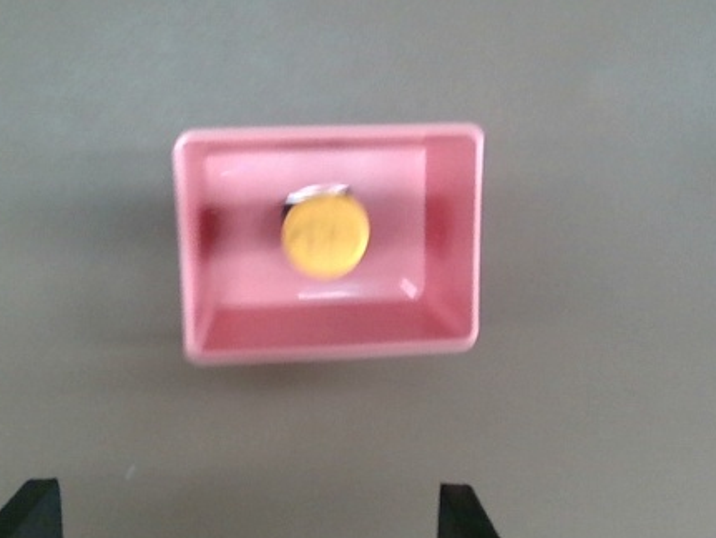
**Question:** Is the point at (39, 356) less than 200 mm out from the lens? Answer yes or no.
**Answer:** no

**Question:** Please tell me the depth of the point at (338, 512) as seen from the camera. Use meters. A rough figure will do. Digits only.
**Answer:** 0.41

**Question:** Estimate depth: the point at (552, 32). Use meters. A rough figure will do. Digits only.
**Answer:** 0.38

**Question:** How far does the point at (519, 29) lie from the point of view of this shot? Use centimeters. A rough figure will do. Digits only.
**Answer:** 38

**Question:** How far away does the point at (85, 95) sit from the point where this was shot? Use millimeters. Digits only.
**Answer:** 340

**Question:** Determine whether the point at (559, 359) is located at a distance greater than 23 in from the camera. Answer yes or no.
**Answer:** no

